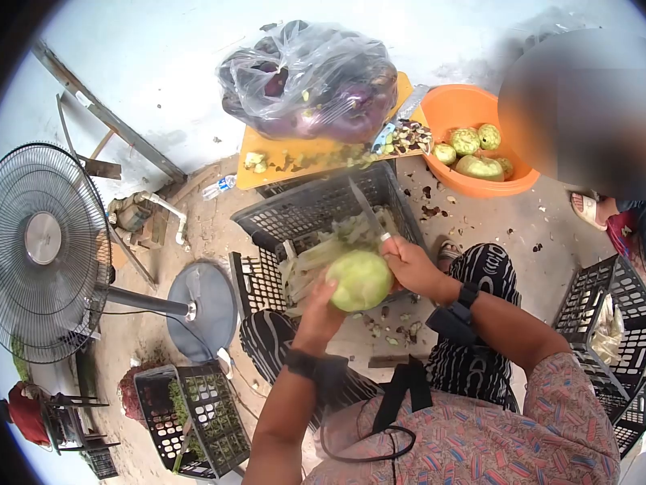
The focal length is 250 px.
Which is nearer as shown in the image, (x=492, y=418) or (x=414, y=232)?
(x=492, y=418)

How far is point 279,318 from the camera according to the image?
0.45 meters

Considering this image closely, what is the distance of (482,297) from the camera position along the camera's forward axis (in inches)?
11.09

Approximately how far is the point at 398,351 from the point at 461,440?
55.5 cm

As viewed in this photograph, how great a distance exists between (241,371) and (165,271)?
2.143 ft

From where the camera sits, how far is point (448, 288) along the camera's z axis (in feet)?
1.02

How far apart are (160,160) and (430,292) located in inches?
52.32

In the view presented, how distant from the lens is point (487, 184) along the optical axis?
59.2 centimetres

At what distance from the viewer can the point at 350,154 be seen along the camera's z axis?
2.065ft

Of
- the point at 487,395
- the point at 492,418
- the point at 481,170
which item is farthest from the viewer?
the point at 481,170

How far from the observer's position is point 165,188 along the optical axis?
125.9 centimetres

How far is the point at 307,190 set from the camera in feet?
2.21

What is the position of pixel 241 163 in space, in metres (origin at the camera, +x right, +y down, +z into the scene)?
(-0.264, -0.251, 0.738)

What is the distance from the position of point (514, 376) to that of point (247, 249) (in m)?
0.97

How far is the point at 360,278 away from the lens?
36.9 cm

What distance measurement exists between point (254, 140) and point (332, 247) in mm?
455

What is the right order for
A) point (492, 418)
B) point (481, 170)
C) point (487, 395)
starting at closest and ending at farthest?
point (492, 418)
point (487, 395)
point (481, 170)

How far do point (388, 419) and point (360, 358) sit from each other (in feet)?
1.56

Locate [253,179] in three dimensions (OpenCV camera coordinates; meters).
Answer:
(-0.212, -0.190, 0.715)

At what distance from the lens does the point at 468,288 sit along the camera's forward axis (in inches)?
11.65

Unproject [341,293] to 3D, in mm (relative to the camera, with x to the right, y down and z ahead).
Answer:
(27, 77, 367)

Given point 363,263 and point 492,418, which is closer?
point 492,418

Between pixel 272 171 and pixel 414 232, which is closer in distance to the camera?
pixel 272 171
